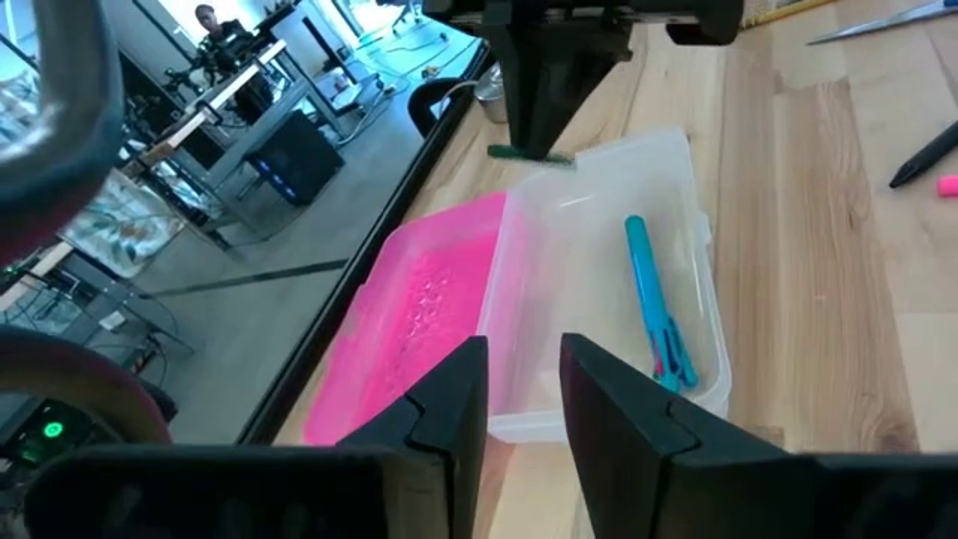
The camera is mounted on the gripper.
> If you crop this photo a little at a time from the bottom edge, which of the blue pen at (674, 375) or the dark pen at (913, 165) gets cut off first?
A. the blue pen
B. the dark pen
A
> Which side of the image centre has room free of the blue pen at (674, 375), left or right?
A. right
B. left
B
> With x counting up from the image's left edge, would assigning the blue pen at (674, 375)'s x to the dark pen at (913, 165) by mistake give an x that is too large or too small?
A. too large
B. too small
B
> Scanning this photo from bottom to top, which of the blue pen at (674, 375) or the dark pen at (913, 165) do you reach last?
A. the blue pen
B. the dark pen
B
